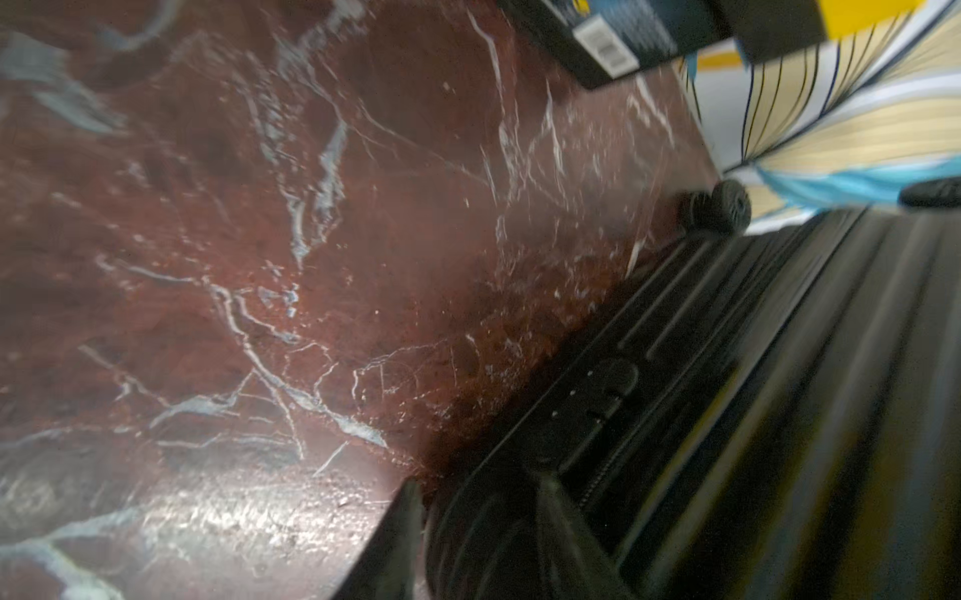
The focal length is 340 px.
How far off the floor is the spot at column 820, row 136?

3 inches

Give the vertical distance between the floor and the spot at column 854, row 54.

4 inches

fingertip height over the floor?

4 inches

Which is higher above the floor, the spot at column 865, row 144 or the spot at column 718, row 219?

the spot at column 865, row 144

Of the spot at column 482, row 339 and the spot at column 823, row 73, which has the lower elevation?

the spot at column 482, row 339

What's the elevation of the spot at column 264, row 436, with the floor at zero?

0 inches

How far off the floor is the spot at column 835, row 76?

4 inches

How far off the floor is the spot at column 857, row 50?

4 inches

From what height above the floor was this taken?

7 inches

